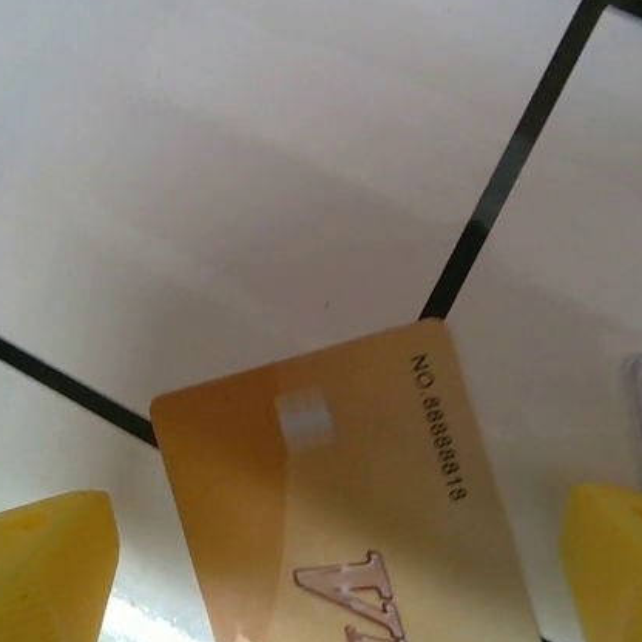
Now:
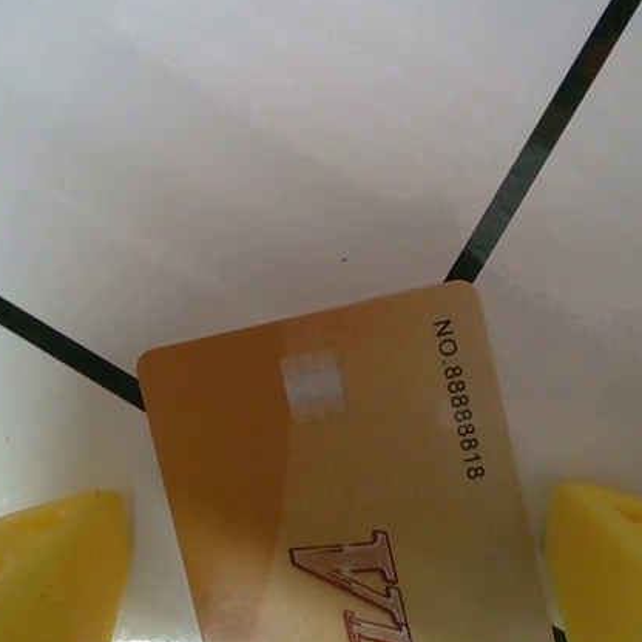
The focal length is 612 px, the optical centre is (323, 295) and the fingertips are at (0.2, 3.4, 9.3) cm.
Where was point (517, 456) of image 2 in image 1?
[496, 476]
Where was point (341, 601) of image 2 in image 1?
[342, 617]
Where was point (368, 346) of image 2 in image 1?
[352, 382]
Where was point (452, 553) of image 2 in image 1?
[442, 570]
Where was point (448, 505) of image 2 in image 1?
[434, 525]
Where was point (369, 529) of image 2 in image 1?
[364, 550]
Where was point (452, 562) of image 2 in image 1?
[442, 578]
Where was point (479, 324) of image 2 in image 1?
[451, 358]
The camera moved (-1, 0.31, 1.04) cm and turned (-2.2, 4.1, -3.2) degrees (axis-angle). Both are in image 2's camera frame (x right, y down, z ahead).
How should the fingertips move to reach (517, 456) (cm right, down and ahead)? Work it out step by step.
Same point in image 1: (496, 476)
Lens distortion: small
Without the rotation = (496, 476) rotated by (2.2, -4.1, 3.2) degrees = (439, 456)
Shift in x = 439 - 517 = -78 px
Pixels from centre = 439 - 323 = 116 px
Depth = (focal length × move right - pixels from centre × move ahead) / shift = (612 × (-1) - 116 × 1.04) / (-78) = (-612 - 120.64) / (-78) = -732.64 / (-78) = 9.4 cm
Right of the camera = (x - centre x) × depth / focal length = (517 - 323) × 9.4 / 612 = 3.0 cm
Down from the camera = (y - centre y) × depth / focal length = (456 - 295) × 9.4 / 612 = 2.5 cm
From the fingertips = (right, down, depth) - fingertips = (3.0, 2.5, 9.4) - (0.2, 3.4, 9.3) = (2.8, -0.9, 0.1) cm
Would closing now pinch that exact spot? maybe
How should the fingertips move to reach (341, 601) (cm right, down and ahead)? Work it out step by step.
Same point in image 1: (342, 617)
Lens distortion: small
Without the rotation = (342, 617) rotated by (2.2, -4.1, 3.2) degrees = (281, 587)
Shift in x = 281 - 341 = -60 px
Pixels from centre = 281 - 323 = -42 px
Depth = (focal length × move right - pixels from centre × move ahead) / shift = (612 × (-1) - (-42) × 1.04) / (-60) = (-612 - (-43.68)) / (-60) = -568.32 / (-60) = 9.5 cm
Right of the camera = (x - centre x) × depth / focal length = (341 - 323) × 9.5 / 612 = 0.3 cm
Down from the camera = (y - centre y) × depth / focal length = (601 - 295) × 9.5 / 612 = 4.8 cm
From the fingertips = (right, down, depth) - fingertips = (0.3, 4.8, 9.5) - (0.2, 3.4, 9.3) = (0.1, 1.4, 0.2) cm
Would closing now pinch that exact spot? maybe
